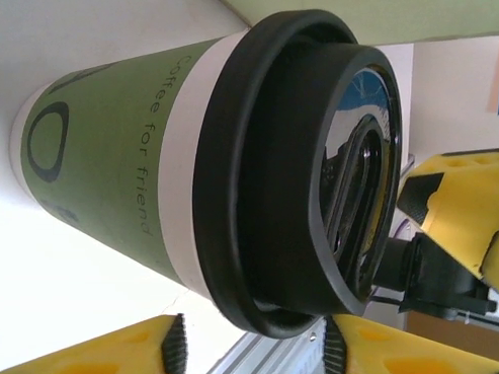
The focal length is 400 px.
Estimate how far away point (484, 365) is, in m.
0.066
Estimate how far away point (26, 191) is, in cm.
15.5
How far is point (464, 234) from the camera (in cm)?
16.9
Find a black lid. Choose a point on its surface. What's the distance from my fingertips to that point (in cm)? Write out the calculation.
Where the fingertips would meet: pixel (254, 334), depth ≈ 9.4 cm
Black lid: pixel (283, 194), depth ≈ 7.8 cm
Ahead = object depth - fingertip depth = 7.8 - 9.4 = -1.6 cm
Right of the fingertips ≈ 0.6 cm
Down from the fingertips ≈ -3.3 cm
Straight-line distance = √(ahead² + right² + down²) = √((-1.6)² + 0.6² + (-3.3)²) = 3.7 cm
